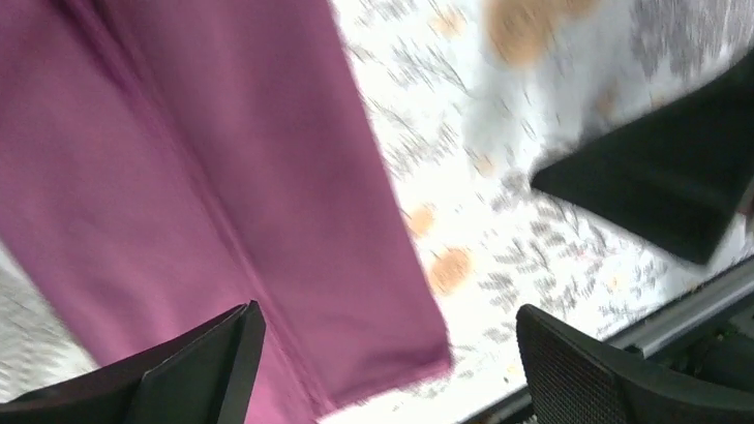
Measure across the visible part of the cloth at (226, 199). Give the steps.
Real span ≈ 16.6 cm
Endpoints: (27, 271), (377, 146)
Span in pixels = √((377 - 27)² + (271 - 146)²) = 372 px
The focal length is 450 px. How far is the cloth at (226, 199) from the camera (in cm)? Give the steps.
Depth = focal length × real span / span in pixels = 450 × 16.6 / 372 = 20.1 cm
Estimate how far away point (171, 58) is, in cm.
18.2
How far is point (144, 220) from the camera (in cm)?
19.9
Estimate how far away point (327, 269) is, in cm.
23.8
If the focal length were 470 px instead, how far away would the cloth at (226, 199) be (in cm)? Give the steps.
Depth = focal length × real span / span in pixels = 470 × 16.6 / 372 = 21.0 cm
